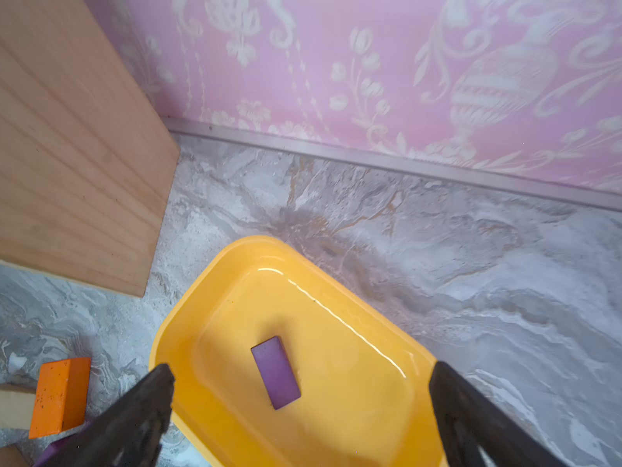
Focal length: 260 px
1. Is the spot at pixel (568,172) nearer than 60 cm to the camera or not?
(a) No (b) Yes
(b) Yes
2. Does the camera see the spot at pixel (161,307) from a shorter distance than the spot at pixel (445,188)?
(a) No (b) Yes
(b) Yes
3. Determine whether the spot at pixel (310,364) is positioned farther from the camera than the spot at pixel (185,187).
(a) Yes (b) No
(b) No
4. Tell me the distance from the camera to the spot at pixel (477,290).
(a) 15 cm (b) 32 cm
(b) 32 cm
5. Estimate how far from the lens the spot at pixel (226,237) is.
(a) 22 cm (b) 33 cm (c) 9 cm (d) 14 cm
(b) 33 cm
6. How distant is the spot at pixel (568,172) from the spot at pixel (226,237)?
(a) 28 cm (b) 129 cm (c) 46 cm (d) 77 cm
(c) 46 cm
